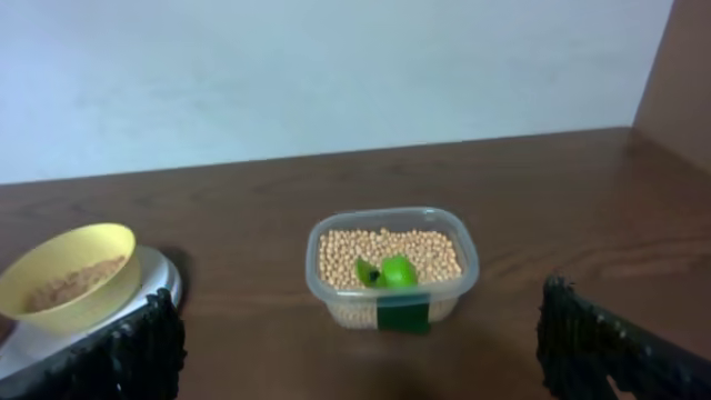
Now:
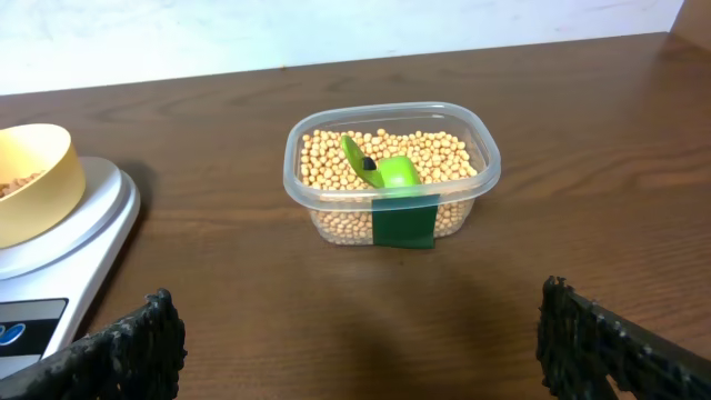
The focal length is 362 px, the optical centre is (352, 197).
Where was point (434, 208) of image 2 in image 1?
[427, 304]
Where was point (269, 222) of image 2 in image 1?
[290, 306]
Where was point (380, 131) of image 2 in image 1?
[383, 230]
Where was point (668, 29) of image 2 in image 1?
[630, 123]
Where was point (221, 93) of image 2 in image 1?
[246, 181]
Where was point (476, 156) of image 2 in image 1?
[460, 254]
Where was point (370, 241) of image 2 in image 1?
[375, 327]
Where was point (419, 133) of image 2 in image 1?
[415, 232]
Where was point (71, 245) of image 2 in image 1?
hidden
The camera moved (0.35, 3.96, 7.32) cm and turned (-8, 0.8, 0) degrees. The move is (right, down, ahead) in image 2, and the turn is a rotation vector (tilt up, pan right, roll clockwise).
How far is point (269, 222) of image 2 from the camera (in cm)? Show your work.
In image 1: (290, 306)
Lens distortion: small
Corrected for the turn = (290, 306) rotated by (8, -0.8, 0) degrees = (287, 253)
Shift in y = 253 - 222 = 31 px
Pixels from centre = 253 - 197 = 56 px
Depth = (focal length * move down - pixels from centre * move ahead) / shift = (362 * 3.96 - 56 * 7.32) / 31 = (1433.52 - 409.92) / 31 = 1023.6 / 31 = 33.0 cm
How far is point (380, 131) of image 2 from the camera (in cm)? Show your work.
In image 1: (383, 230)
Lens distortion: small
Corrected for the turn = (383, 230) rotated by (8, -0.8, 0) degrees = (378, 179)
Shift in y = 179 - 131 = 48 px
Pixels from centre = 179 - 197 = -18 px
Depth = (focal length * move down - pixels from centre * move ahead) / shift = (362 * 3.96 - (-18) * 7.32) / 48 = (1433.52 - (-131.76)) / 48 = 1565.28 / 48 = 32.6 cm
